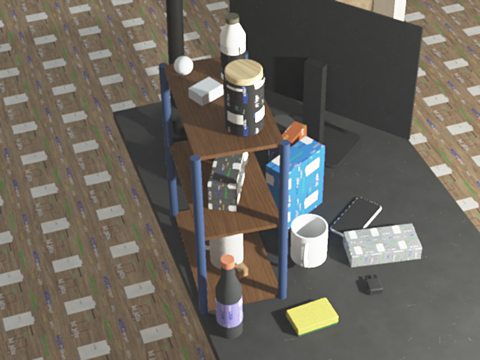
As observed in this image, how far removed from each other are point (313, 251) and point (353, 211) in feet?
0.756

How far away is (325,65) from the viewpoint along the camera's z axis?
2.713 metres

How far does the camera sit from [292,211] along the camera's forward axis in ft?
8.582

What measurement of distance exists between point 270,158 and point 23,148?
5.412 ft

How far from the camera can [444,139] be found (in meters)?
4.146

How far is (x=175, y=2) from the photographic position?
2.584m

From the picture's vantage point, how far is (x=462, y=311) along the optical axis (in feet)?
7.936

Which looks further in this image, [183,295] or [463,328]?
[183,295]

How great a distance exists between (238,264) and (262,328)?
18.7cm

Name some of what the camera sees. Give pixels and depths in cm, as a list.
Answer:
- ball (183,65): 231.8 cm
- box (300,178): 257.0 cm

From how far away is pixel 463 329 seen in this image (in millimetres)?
2377

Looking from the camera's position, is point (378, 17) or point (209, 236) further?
point (378, 17)

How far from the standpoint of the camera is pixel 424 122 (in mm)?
4234

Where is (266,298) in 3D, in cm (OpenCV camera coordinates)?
(6.4, 28.5, 245.6)

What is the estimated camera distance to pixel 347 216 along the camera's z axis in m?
2.663

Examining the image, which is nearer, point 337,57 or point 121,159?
point 337,57

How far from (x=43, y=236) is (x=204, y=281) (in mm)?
1541

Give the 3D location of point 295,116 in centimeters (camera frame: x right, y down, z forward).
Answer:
(16.1, -18.5, 298.7)
